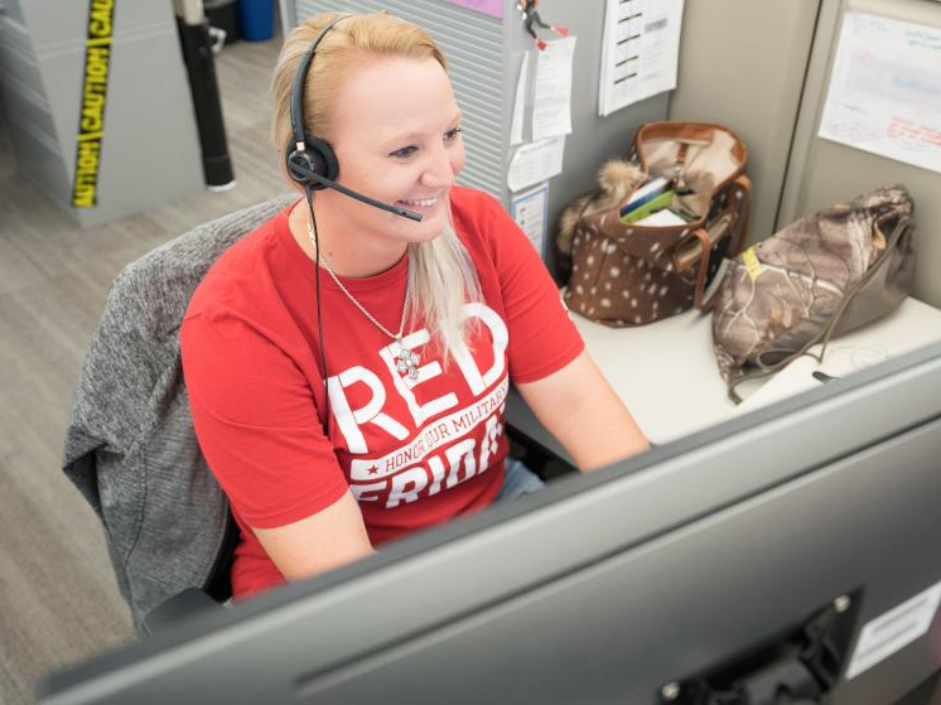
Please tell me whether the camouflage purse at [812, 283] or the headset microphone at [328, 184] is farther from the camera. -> The camouflage purse.
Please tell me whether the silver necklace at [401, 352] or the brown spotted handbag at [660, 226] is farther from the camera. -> The brown spotted handbag.
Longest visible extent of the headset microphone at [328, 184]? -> 15.7 centimeters.
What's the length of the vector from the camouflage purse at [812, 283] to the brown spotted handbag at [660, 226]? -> 23.7 centimeters.
